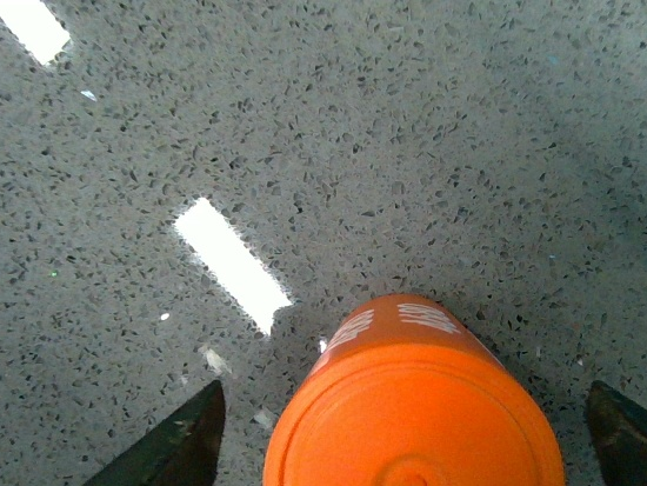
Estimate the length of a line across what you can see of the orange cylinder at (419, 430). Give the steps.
Real span ≈ 4.1 cm
Edge pixels: (274, 430), (551, 430)
Span in pixels = 551 - 274 = 277 px
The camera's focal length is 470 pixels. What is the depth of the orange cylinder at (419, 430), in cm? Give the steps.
Distance = focal length × real span / span in pixels = 470 × 4.1 / 277 = 7.0 cm
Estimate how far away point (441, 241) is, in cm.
14.5
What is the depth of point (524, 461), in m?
0.068
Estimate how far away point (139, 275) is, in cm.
15.1
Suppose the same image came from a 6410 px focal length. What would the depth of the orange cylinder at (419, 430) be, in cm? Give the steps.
Distance = focal length × real span / span in pixels = 6410 × 4.1 / 277 = 94.9 cm
